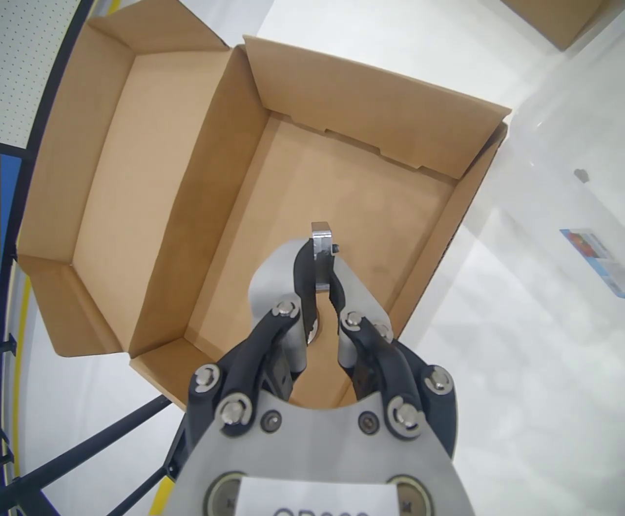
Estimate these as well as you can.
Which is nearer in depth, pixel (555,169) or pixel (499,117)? pixel (499,117)
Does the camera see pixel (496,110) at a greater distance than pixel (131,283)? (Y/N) N
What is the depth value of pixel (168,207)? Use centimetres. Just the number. 21.5
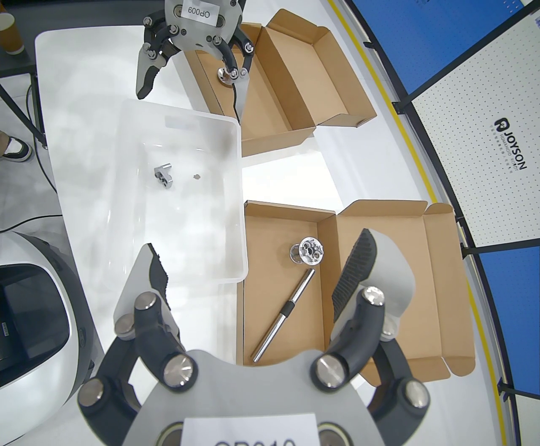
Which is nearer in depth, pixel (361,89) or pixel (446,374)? pixel (446,374)
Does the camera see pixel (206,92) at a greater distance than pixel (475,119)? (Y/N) N
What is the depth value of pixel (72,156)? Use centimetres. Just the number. 34.4
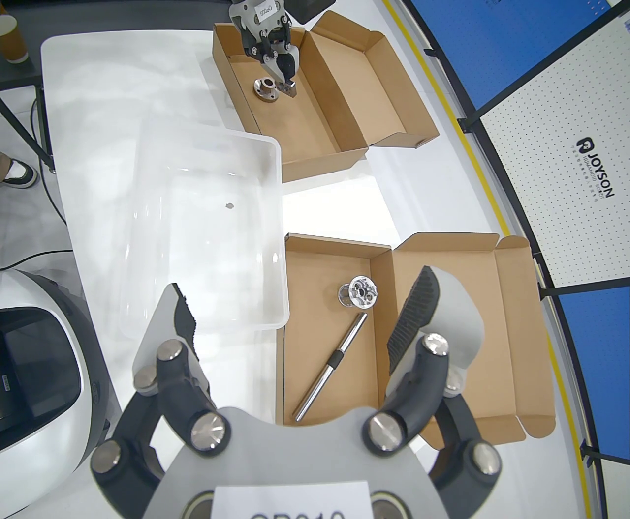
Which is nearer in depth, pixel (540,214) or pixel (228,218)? pixel (228,218)
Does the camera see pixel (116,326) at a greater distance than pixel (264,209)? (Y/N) N
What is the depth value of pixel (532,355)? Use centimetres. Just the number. 39.4
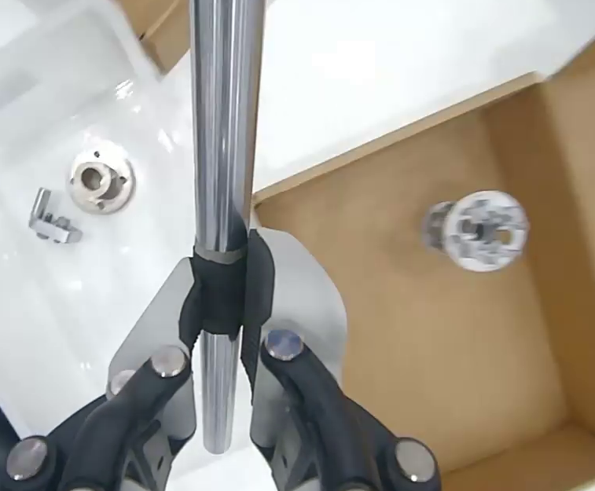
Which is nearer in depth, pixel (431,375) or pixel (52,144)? pixel (52,144)
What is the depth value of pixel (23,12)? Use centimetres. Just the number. 27.0
